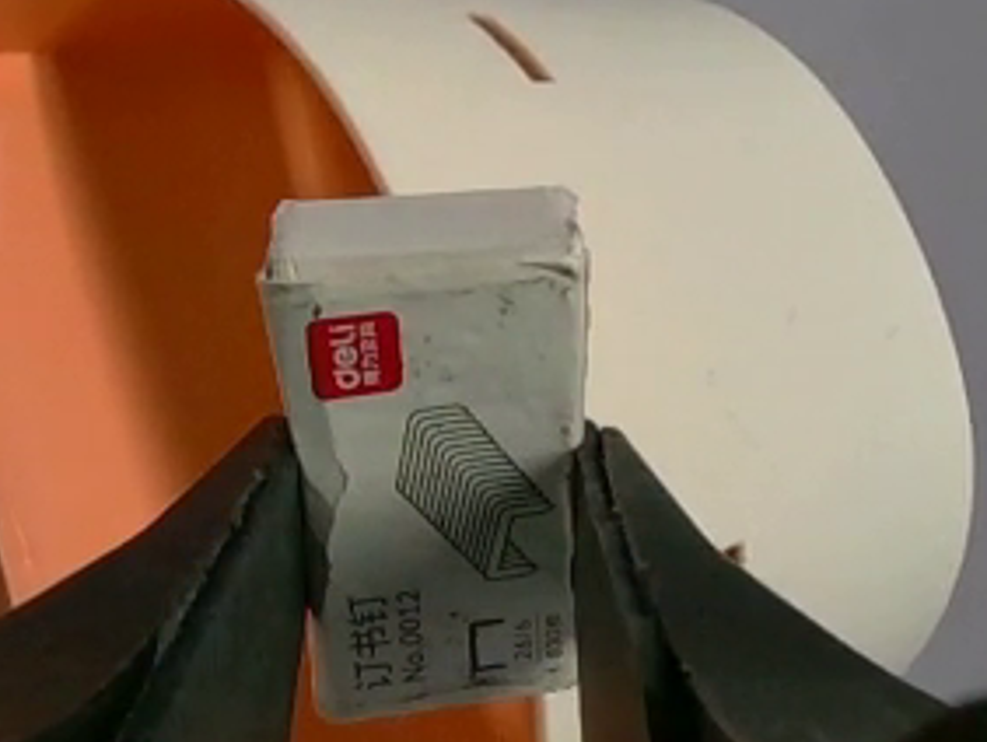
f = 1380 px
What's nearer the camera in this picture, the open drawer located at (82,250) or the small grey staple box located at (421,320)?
the small grey staple box
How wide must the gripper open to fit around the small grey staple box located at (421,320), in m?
about 0.03 meters
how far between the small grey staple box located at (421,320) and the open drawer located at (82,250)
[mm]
about 151 millimeters
